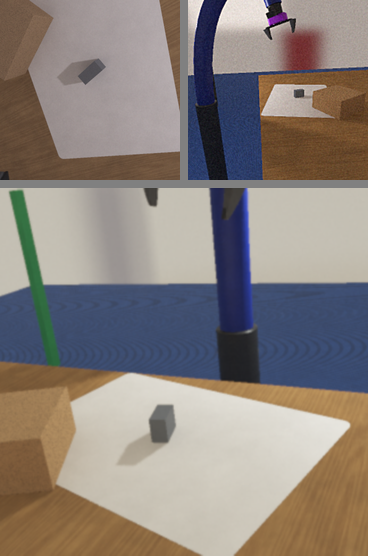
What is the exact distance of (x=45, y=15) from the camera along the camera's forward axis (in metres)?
0.350

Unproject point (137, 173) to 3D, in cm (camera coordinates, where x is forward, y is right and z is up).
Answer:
(43.0, 11.3, -19.8)

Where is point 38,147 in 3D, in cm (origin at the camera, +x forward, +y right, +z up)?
(49.5, -14.1, -15.9)

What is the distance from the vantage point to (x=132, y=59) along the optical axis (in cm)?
35.5

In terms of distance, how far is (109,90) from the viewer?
387 millimetres

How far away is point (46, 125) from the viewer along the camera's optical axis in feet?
1.521

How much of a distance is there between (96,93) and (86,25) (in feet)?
0.477

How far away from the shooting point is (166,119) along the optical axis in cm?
37.1

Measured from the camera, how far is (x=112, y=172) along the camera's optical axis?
449 millimetres

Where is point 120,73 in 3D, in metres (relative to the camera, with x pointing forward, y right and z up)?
(0.369, 0.063, 0.035)

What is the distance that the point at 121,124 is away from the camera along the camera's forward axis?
40.3 cm

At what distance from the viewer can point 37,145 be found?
492mm

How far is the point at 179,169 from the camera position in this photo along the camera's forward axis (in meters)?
0.396
